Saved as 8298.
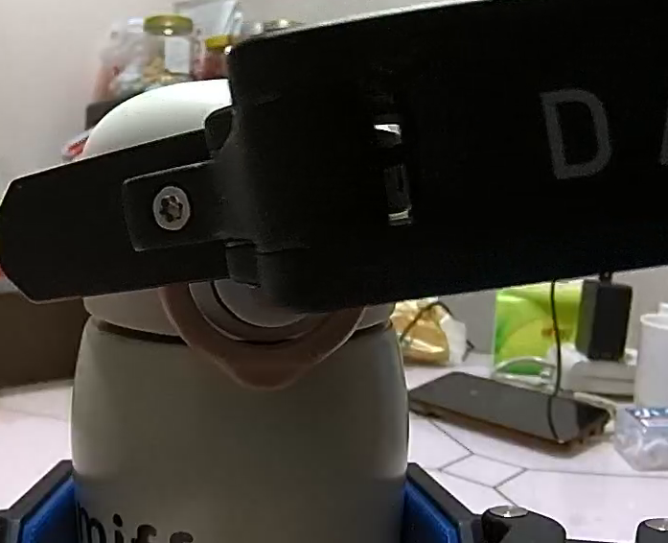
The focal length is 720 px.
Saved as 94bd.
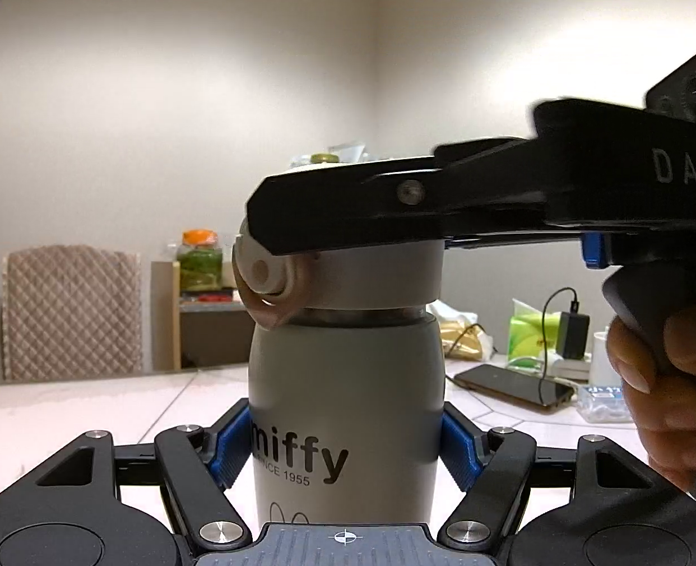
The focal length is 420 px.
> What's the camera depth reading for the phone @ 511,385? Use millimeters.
518 millimetres
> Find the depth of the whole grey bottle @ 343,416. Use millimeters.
107 millimetres
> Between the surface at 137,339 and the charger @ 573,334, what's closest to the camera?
the charger @ 573,334
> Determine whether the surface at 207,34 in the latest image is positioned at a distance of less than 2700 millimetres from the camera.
yes
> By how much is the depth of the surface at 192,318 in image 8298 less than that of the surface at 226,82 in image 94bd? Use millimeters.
1241 millimetres
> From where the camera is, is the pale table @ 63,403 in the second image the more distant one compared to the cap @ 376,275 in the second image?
yes
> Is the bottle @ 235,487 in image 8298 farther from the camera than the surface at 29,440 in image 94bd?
no
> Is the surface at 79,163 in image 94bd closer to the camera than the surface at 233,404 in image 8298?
no
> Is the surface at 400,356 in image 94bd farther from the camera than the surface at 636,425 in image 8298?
no
